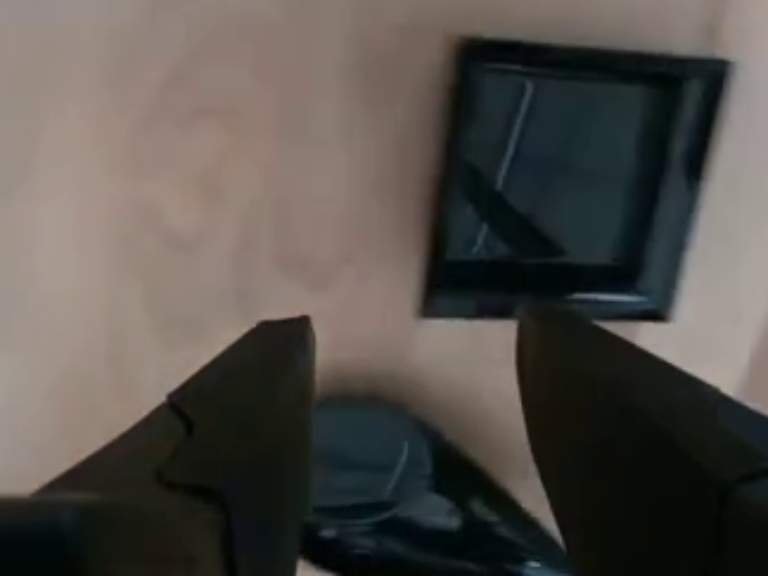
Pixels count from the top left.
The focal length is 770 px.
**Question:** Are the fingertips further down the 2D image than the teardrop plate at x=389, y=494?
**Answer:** Nope.

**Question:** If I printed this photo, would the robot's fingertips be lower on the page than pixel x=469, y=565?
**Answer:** Nope.

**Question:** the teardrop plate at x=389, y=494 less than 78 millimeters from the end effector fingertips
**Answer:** Nope.

